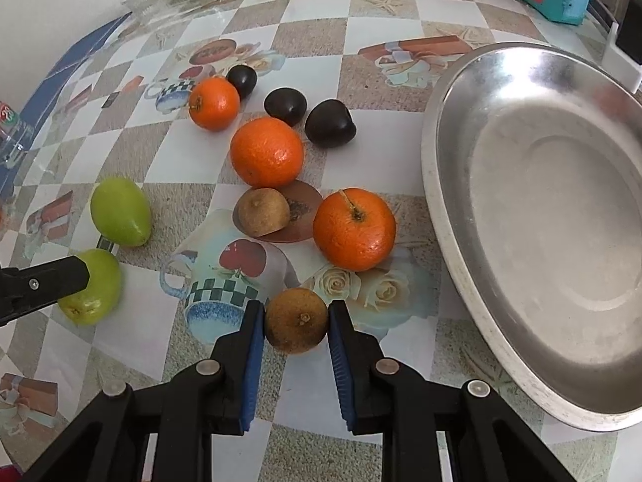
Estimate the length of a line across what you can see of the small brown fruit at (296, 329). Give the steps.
Actual size ≈ 2.6 cm
Endpoints: (296, 288), (296, 353)
Apparent size = 353 - 288 = 65 px
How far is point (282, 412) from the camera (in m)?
0.125
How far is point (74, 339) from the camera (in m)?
0.171
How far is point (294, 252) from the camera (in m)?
0.156
